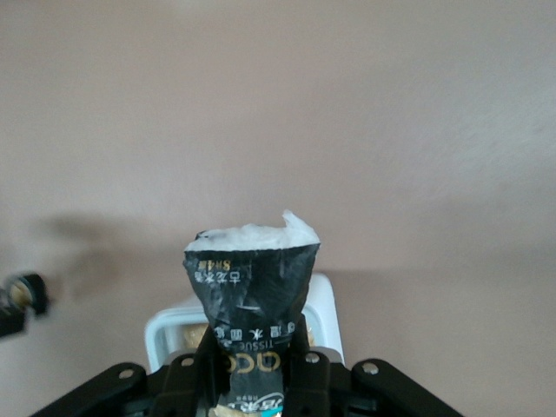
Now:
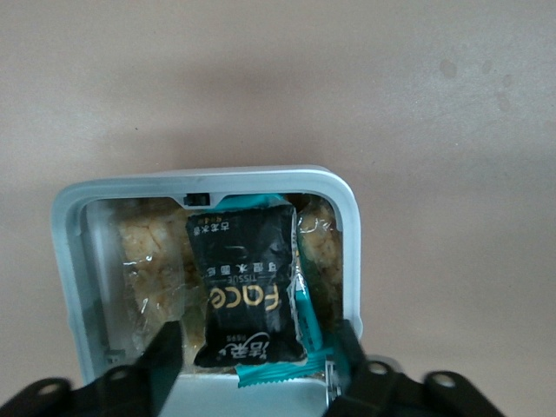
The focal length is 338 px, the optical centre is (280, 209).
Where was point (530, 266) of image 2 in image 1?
[500, 340]
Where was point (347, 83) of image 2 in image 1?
[331, 214]
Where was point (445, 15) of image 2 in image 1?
[392, 162]
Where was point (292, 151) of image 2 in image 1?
hidden
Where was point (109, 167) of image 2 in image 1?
[176, 283]
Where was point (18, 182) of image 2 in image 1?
[118, 297]
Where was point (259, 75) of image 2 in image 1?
[269, 214]
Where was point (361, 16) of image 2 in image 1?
[334, 169]
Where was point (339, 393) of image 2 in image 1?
on the gripper
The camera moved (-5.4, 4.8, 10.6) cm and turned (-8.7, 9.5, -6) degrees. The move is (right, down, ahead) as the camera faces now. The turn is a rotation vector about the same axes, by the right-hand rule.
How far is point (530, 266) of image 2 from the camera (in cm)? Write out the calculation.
Match in image 1: (500, 340)
Lens distortion: small
With the camera's turn undone = (500, 340) rotated by (8.7, -9.5, 6) degrees = (409, 292)
Parallax in x = 409 - 530 = -121 px
Pixels from centre = 409 - 280 = 129 px
Depth = (focal length * move right - pixels from centre * move ahead) / parallax = (338 * (-5.4) - 129 * 10.6) / (-121) = (-1825.2 - 1367.4) / (-121) = -3192.6 / (-121) = 26.4 cm
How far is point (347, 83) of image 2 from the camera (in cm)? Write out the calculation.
Match in image 1: (331, 214)
Lens distortion: small
With the camera's turn undone = (331, 214) rotated by (8.7, -9.5, 6) degrees = (277, 165)
Parallax in y = 165 - 83 = 82 px
Pixels from centre = 165 - 209 = -44 px
Depth = (focal length * move down - pixels from centre * move ahead) / parallax = (338 * 4.8 - (-44) * 10.6) / 82 = (1622.4 - (-466.4)) / 82 = 2088.8 / 82 = 25.5 cm
